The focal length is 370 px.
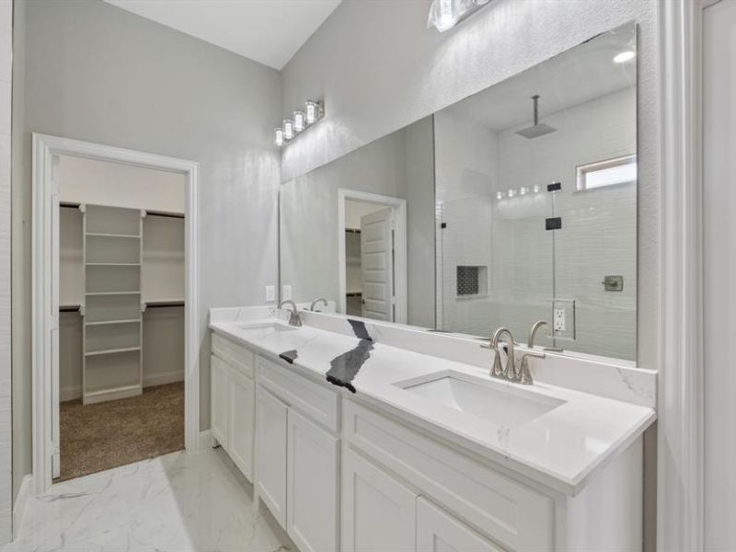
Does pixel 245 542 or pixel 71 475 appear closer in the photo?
pixel 245 542

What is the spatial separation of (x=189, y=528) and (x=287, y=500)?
25.9 inches

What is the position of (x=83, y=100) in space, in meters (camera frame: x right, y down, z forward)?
(-1.72, -1.06, 2.26)

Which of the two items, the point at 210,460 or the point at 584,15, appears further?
the point at 210,460

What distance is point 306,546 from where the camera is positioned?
1.42 meters

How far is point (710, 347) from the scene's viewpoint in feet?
3.11

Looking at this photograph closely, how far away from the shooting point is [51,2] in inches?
85.2

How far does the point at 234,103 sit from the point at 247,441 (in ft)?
7.78

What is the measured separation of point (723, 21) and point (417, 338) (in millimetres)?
1387

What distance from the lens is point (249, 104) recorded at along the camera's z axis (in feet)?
9.44

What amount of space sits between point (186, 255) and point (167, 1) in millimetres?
1593

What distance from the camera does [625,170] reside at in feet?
3.47

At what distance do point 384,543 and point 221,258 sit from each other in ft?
7.18

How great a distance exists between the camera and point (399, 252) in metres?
1.82

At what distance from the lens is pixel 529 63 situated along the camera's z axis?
1287 millimetres

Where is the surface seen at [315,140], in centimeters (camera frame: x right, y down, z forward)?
(-36, -94, 255)

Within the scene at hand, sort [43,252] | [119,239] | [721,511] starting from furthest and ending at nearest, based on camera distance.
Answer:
[119,239] → [43,252] → [721,511]

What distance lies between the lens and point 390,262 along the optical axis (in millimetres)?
1884

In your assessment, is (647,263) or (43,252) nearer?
(647,263)

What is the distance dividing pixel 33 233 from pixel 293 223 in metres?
1.49

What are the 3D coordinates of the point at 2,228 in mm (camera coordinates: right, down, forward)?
(-1718, -224, 1759)

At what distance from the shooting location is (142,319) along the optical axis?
386 cm

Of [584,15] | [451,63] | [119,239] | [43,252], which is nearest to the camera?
[584,15]
